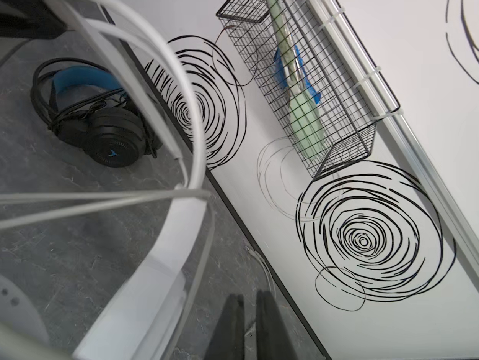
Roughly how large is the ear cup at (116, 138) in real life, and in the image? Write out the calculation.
Actual span ≈ 9.8 cm
Endpoints: (110, 166), (123, 108)
Apparent span = √((123 - 110)² + (166 - 108)²) = 59 px
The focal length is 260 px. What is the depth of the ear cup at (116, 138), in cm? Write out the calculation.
Depth = focal length × actual span / apparent span = 260 × 9.8 / 59 = 43.2 cm
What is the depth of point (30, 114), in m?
0.420
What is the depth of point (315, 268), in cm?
64.6
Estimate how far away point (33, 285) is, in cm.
33.4
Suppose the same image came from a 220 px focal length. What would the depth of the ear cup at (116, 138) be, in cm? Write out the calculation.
Depth = focal length × actual span / apparent span = 220 × 9.8 / 59 = 36.5 cm
